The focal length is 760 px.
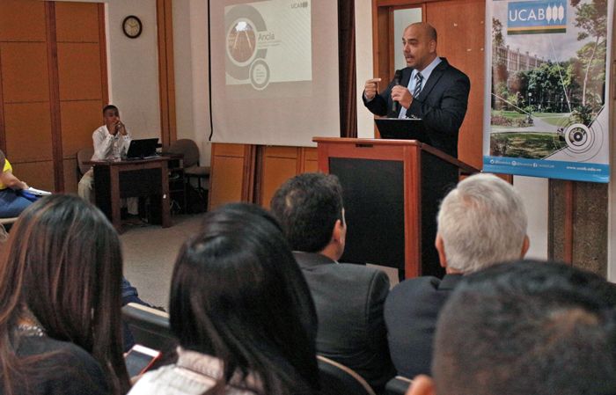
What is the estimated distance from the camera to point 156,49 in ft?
31.7

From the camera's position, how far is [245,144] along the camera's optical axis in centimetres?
855

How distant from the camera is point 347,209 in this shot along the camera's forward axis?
423 cm

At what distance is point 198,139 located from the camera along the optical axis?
9.68m

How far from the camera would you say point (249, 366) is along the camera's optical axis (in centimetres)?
130

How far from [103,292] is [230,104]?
703 cm

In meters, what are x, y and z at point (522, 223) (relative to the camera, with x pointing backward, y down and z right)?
(-2.19, 0.07, 0.62)

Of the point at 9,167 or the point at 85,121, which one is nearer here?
the point at 9,167

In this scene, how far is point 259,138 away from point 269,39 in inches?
42.8

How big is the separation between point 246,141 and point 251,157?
18 centimetres

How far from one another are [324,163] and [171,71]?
590 centimetres

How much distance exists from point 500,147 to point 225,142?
4.49 meters

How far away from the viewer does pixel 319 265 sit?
2.24 meters

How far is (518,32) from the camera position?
187 inches

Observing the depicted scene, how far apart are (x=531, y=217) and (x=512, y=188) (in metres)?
3.20

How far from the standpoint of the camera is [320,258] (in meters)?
2.29

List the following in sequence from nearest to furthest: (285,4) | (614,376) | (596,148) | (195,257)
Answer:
(614,376) → (195,257) → (596,148) → (285,4)

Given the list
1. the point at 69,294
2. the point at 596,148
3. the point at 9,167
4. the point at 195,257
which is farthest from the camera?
the point at 9,167

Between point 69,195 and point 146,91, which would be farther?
point 146,91

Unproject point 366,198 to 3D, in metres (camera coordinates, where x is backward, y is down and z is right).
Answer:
(-4.12, 0.00, 0.32)

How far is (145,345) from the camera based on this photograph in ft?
7.47

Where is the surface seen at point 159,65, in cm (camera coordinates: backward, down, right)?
(-967, -168, -189)
